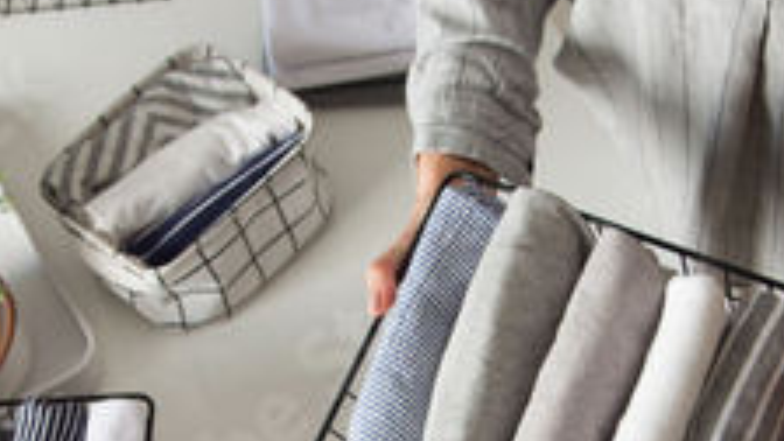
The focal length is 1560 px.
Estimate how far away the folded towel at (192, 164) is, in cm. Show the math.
Endpoints: (93, 233), (285, 104)
Actual size ≈ 19.5 cm
Size in the image = √((285 − 93)² + (233 − 104)²) = 231 px
Distance = focal length × actual size / size in the image = 1560 × 19.5 / 231 = 131.7 cm
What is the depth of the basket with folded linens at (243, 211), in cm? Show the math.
Endpoints: (100, 282), (295, 96)
Actual size ≈ 22.9 cm
Size in the image = √((295 − 100)² + (282 − 96)²) = 269 px
Distance = focal length × actual size / size in the image = 1560 × 22.9 / 269 = 132.8 cm
